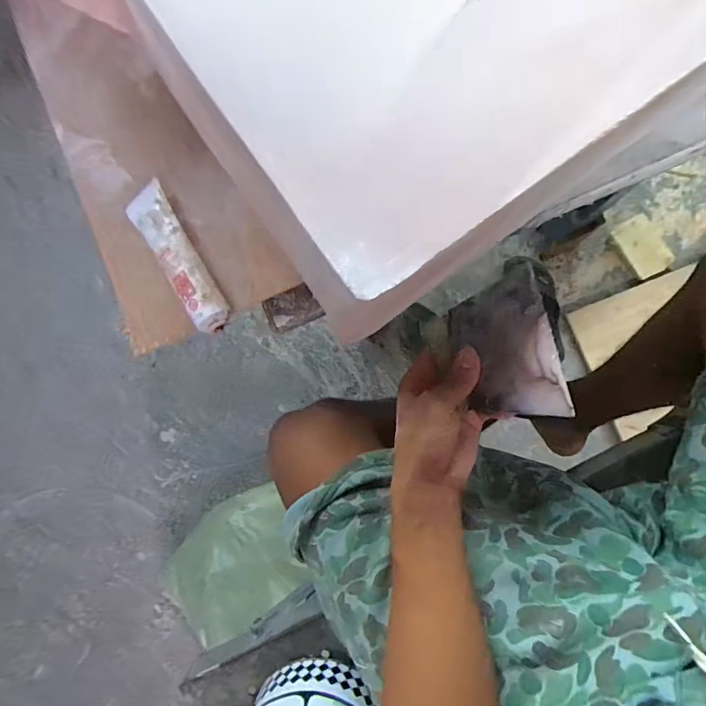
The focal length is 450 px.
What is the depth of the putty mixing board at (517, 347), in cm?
35.2
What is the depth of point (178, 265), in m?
0.412
